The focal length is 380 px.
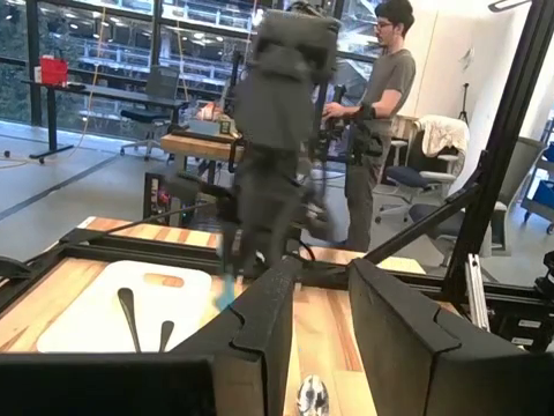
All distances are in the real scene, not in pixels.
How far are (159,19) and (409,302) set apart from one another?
458.5 cm

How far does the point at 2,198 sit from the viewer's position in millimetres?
2964

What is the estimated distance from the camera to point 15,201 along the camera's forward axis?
292.6cm

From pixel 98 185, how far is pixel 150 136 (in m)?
1.098

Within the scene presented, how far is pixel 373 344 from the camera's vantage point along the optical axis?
0.276ft

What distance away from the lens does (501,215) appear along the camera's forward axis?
2.103m

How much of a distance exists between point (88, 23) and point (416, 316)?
4912 mm

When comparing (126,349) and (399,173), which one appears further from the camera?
(399,173)

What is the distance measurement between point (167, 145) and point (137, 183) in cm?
200.5

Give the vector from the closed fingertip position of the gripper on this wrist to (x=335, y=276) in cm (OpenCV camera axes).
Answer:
(9.7, 11.1, 60.0)

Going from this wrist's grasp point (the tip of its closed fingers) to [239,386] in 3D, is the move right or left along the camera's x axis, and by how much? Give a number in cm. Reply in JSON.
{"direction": "left", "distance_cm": 1.9}

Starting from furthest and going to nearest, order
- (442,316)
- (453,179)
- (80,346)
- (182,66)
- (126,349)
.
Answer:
(182,66) → (453,179) → (126,349) → (80,346) → (442,316)

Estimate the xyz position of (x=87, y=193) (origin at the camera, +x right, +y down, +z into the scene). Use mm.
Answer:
(-1633, -124, 3282)

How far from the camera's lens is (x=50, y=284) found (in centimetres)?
58.6

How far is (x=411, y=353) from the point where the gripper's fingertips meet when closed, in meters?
0.045

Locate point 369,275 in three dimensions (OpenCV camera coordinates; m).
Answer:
(0.023, 0.017, 0.092)

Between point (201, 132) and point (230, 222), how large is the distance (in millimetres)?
1783

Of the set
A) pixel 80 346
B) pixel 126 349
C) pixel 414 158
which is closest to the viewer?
pixel 80 346

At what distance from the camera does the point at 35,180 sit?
3395 millimetres

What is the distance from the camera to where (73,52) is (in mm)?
4150

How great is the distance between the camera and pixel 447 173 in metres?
3.129

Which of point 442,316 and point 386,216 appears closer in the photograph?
point 442,316

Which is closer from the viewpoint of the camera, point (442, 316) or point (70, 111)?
point (442, 316)

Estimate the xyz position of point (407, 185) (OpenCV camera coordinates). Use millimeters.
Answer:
(1142, -196, 3208)

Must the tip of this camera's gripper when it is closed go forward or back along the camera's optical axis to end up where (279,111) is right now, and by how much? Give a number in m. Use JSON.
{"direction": "forward", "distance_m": 0.180}

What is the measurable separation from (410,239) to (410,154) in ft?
9.656

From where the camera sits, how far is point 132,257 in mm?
682
